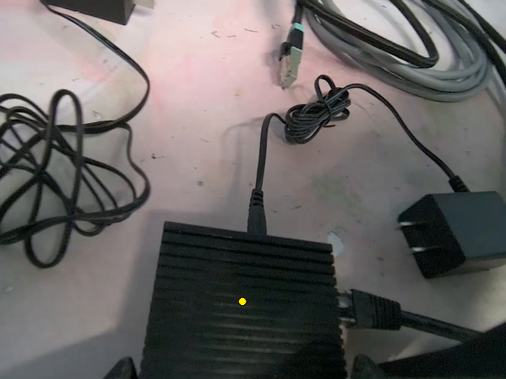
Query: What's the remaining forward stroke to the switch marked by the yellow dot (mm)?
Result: 14 mm
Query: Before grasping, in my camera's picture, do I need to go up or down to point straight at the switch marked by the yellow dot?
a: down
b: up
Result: b
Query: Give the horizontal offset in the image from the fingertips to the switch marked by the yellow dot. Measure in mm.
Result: Right: 1 mm
